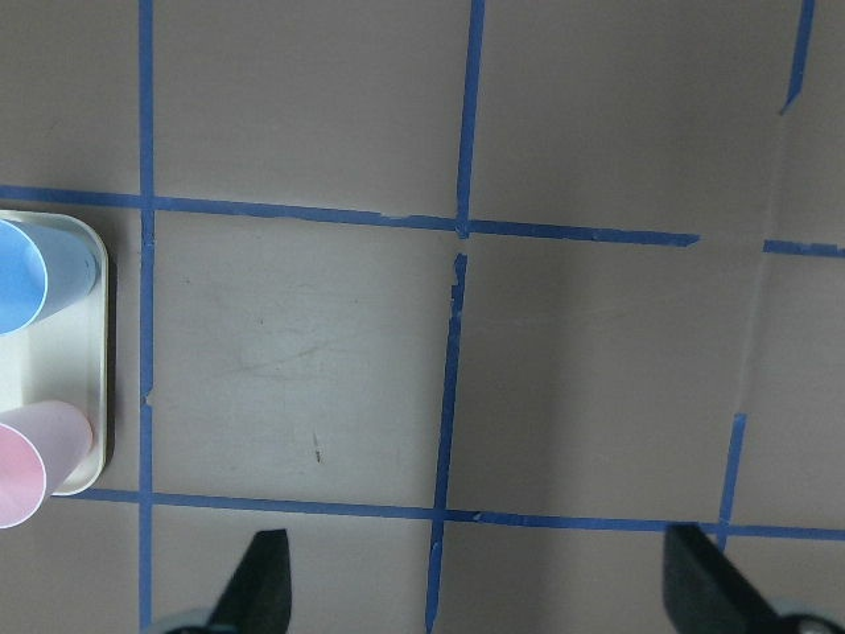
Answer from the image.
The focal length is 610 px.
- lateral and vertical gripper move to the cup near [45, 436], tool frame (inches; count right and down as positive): -11.0, 2.1
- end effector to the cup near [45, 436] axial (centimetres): 25.6
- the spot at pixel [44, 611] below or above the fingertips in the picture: below
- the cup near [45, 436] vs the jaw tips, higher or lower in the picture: higher
